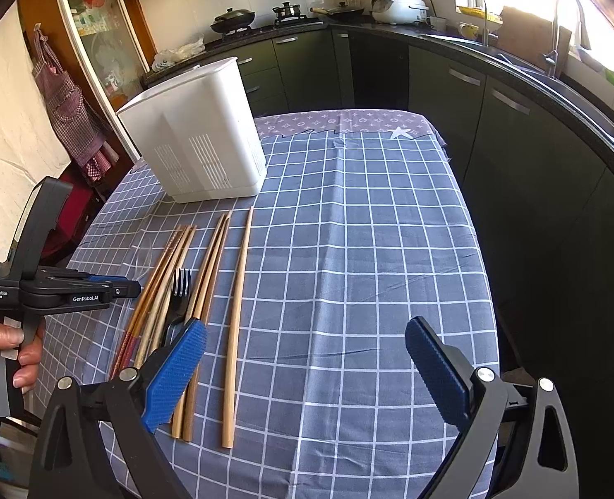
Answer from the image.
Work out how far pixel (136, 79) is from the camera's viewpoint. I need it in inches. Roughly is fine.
Around 43 in.

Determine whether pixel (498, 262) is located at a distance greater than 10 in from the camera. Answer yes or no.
Yes.

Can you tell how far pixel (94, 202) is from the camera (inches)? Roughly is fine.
Around 45 in.

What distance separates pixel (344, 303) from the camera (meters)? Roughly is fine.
Around 0.20 m.

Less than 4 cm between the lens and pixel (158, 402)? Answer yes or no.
No.

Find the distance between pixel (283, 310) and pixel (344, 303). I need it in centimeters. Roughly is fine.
Around 5 cm.

